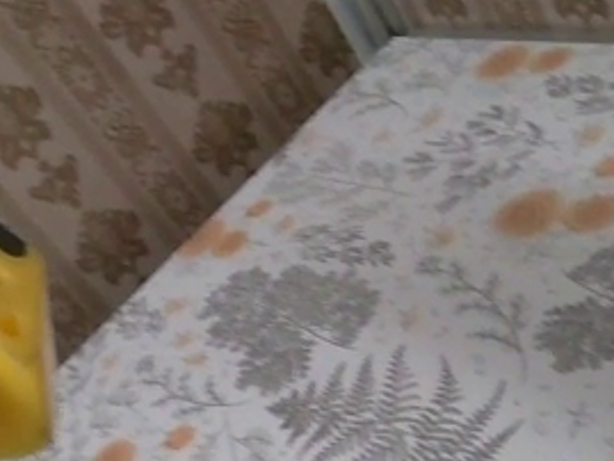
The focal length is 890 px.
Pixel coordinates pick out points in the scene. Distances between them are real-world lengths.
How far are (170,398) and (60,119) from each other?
0.869ft

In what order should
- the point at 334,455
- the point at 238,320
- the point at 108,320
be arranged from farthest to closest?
the point at 108,320 > the point at 238,320 > the point at 334,455

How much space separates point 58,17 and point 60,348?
0.28 meters

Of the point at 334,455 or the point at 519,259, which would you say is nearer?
the point at 334,455

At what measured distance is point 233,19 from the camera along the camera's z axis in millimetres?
792

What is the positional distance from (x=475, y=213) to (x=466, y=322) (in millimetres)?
94

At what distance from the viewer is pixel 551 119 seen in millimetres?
604

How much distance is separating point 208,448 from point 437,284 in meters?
0.17

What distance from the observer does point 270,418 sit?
525 millimetres

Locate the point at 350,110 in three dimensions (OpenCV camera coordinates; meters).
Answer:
(0.034, -0.098, 0.755)

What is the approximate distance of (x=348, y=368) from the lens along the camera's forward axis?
0.52 m

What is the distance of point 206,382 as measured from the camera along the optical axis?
58.1 cm

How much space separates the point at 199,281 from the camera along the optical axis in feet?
2.23

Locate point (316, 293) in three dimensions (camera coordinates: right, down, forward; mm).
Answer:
(5, 42, 594)

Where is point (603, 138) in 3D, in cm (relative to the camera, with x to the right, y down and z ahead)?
(17.8, -5.5, 56.3)

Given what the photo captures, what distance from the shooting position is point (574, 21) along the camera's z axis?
70.6cm

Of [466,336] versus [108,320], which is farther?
[108,320]

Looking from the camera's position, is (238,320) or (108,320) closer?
(238,320)

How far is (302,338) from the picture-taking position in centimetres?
56.4

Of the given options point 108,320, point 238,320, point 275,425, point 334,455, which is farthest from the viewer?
point 108,320

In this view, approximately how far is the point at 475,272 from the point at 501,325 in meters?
0.05

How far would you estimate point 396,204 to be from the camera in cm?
62.3
